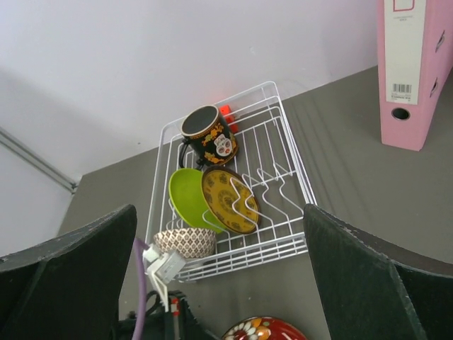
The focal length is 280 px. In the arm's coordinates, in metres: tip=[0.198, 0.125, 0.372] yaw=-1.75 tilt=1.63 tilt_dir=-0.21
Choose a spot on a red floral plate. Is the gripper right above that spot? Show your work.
Red floral plate: at (266, 327)
Where the gripper would land: below the picture
Offset right in the picture ≈ -0.076 m
Offset up in the picture ≈ 0.024 m
Picture right, in the arm's axes = (cos(yaw), sin(yaw)) = (cos(-1.75), sin(-1.75)) = (-0.178, -0.984)
Picture up, in the arm's axes = (-sin(yaw), cos(yaw)) = (0.984, -0.178)
Move = offset right * picture right + offset up * picture up = -0.076 * (-0.178, -0.984) + 0.024 * (0.984, -0.178) = (0.037, 0.071) m
Goal = tip + move = (0.198, 0.125) + (0.037, 0.071) = (0.235, 0.196) m
Distance to move = sqrt(0.037^2 + 0.071^2) = 0.080 m
Lined up (within 0.02 m)? 0.080 >= 0.02, so no
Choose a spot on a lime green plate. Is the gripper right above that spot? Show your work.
Lime green plate: at (185, 184)
Where the gripper would land: below the picture
Offset right in the picture ≈ -0.191 m
Offset up in the picture ≈ 0.273 m
Picture right, in the arm's axes = (cos(yaw), sin(yaw)) = (cos(-1.75), sin(-1.75)) = (-0.178, -0.984)
Picture up, in the arm's axes = (-sin(yaw), cos(yaw)) = (0.984, -0.178)
Move = offset right * picture right + offset up * picture up = -0.191 * (-0.178, -0.984) + 0.273 * (0.984, -0.178) = (0.303, 0.139) m
Goal = tip + move = (0.198, 0.125) + (0.303, 0.139) = (0.501, 0.264) m
Distance to move = sqrt(0.303^2 + 0.139^2) = 0.333 m
Lined up (within 0.02 m)? 0.333 >= 0.02, so no
